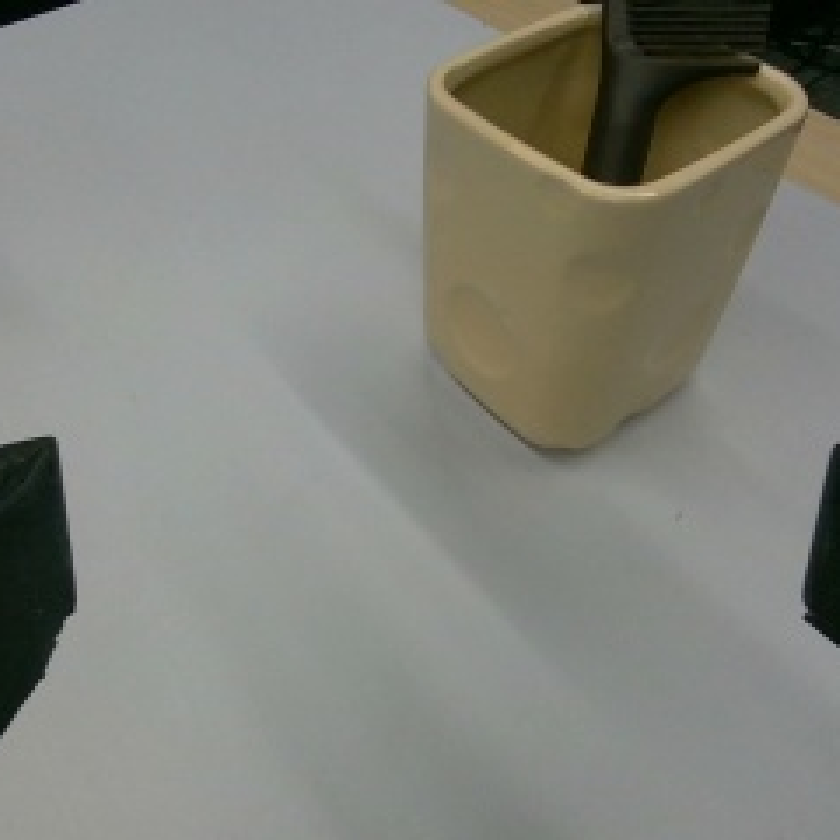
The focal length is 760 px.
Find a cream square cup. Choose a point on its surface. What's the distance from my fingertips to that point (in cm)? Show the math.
Where the fingertips would meet: at (432, 477), depth ≈ 11.2 cm
Cream square cup: at (582, 271), depth ≈ 19.4 cm
Forward = object depth - fingertip depth = 19.4 - 11.2 = 8.2 cm
Right of the fingertips ≈ 4.5 cm
Down from the fingertips ≈ -4.7 cm
Total distance = √(forward² + right² + down²) = √(8.2² + 4.5² + (-4.7)²) = 10.5 cm
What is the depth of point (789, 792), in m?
0.20
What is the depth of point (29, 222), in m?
0.36
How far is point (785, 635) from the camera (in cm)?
22.0
